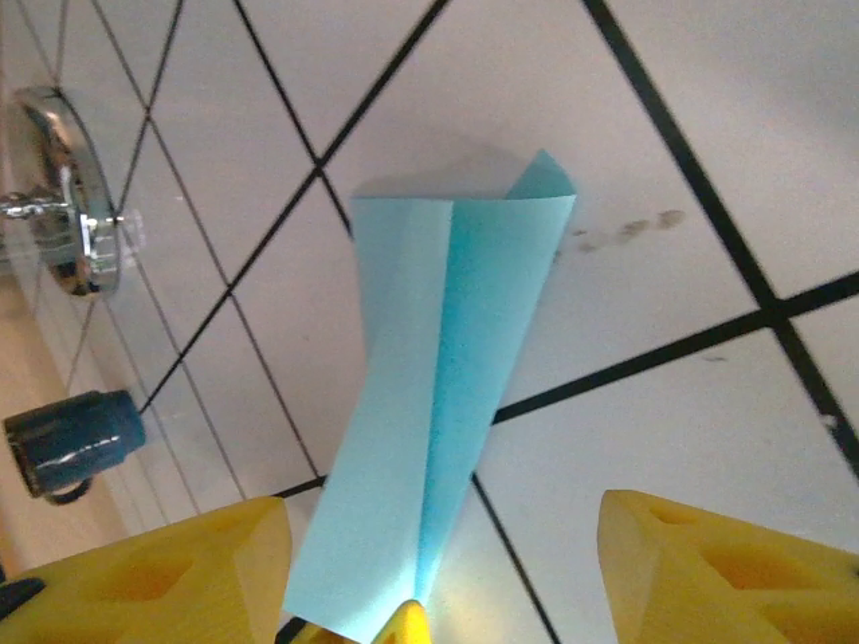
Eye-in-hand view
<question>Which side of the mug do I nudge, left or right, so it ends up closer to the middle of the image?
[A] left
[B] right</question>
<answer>[A] left</answer>
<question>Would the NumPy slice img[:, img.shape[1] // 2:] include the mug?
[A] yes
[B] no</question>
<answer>[B] no</answer>
